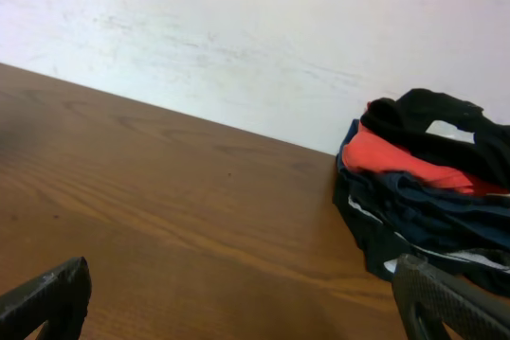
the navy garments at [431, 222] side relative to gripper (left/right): Right.
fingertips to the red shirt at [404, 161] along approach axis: 0.273 m.
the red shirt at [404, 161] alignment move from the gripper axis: 0.200 m to the right, then 0.076 m down.
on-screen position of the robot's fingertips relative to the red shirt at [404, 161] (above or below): Below.
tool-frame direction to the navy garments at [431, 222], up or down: Down.
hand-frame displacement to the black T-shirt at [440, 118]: 0.255 m to the right, then 0.033 m down, then 0.310 m forward.
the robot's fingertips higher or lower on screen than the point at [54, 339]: Higher.
